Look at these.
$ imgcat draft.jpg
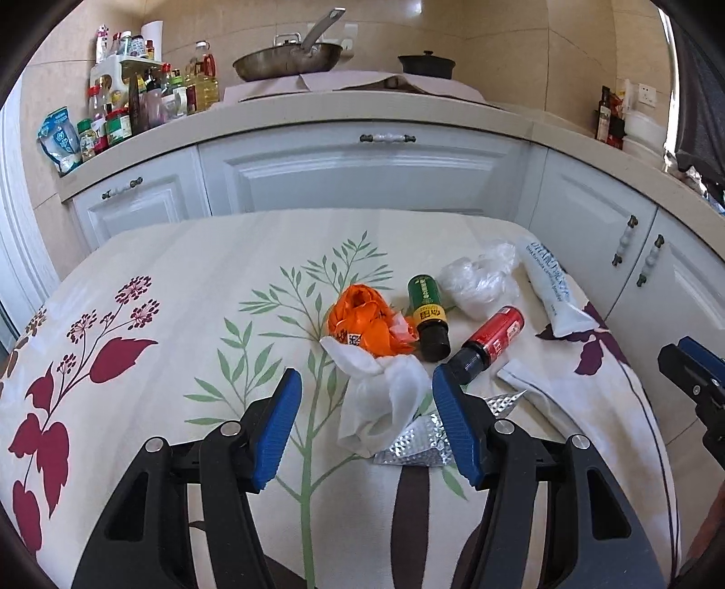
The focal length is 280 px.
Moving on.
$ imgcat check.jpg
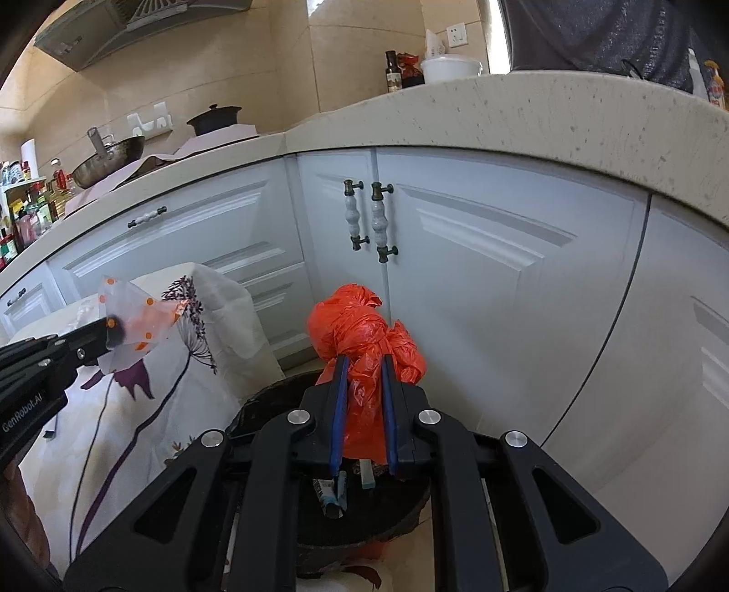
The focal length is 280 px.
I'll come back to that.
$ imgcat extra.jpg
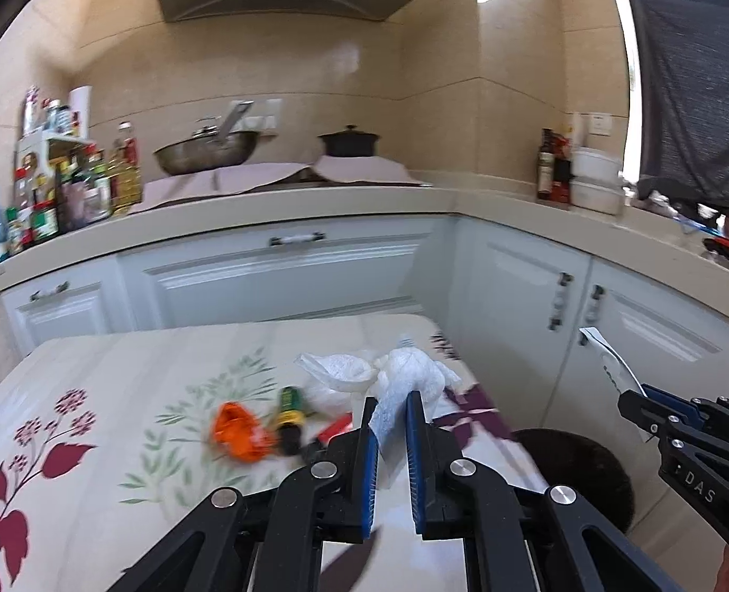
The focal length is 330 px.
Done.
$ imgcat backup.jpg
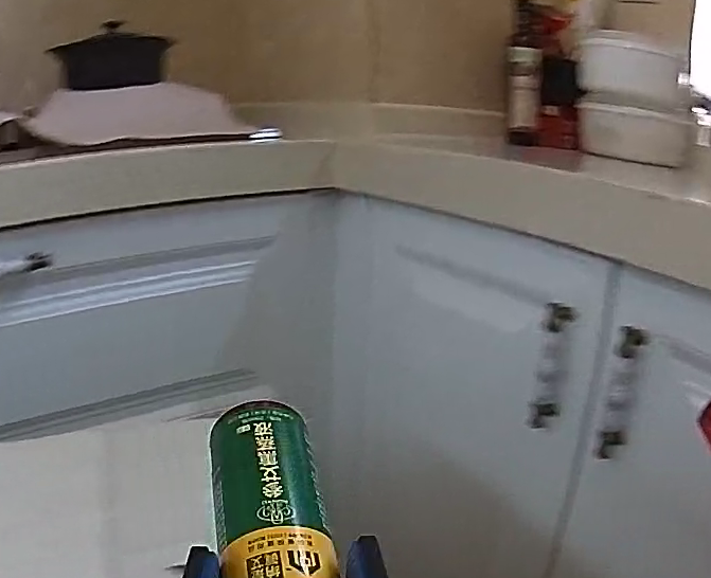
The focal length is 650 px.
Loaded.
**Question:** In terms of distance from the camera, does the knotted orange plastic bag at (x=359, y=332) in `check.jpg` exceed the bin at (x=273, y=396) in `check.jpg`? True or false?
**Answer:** False.

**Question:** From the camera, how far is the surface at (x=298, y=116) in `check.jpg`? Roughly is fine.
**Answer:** 85 centimetres.

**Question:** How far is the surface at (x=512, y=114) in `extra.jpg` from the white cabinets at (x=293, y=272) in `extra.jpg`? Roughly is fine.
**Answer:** 81 centimetres.

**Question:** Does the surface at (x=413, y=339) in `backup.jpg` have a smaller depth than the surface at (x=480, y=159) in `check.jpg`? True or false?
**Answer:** False.

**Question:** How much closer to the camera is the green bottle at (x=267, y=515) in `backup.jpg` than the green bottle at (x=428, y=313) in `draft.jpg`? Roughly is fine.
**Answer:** 7 centimetres.

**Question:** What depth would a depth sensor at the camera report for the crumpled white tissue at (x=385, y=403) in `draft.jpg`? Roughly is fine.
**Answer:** 12 centimetres.

